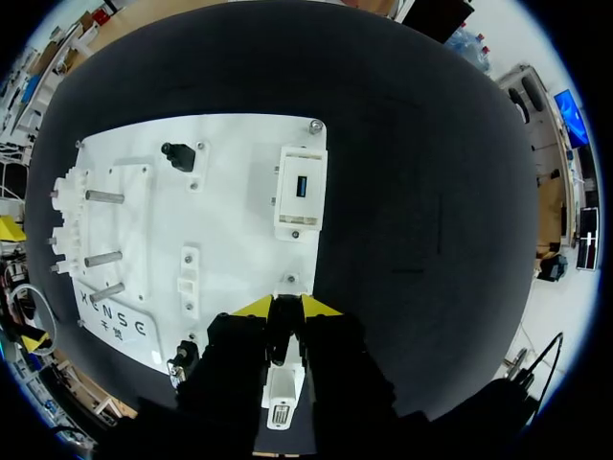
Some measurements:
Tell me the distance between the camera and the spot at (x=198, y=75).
136 mm
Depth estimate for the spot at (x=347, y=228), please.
148 mm
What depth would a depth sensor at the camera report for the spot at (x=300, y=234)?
131 mm
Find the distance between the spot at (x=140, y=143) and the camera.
130 mm
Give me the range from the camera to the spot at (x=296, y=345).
133 mm
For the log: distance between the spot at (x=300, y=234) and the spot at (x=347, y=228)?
39 mm
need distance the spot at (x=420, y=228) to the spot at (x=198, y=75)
246 mm
